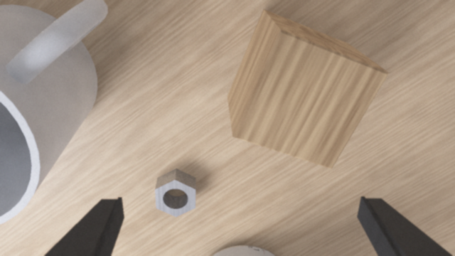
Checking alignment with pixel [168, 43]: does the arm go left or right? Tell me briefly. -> To bring the tool in line with pixel [168, 43], nudge it left.
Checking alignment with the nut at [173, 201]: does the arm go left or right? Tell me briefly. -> To bring the tool in line with the nut at [173, 201], nudge it left.
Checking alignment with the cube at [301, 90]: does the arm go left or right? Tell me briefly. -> To bring the tool in line with the cube at [301, 90], nudge it right.
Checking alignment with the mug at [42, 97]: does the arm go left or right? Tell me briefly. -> To bring the tool in line with the mug at [42, 97], nudge it left.
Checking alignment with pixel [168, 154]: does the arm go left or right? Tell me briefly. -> To bring the tool in line with pixel [168, 154], nudge it left.
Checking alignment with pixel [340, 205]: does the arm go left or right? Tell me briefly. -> To bring the tool in line with pixel [340, 205], nudge it right.
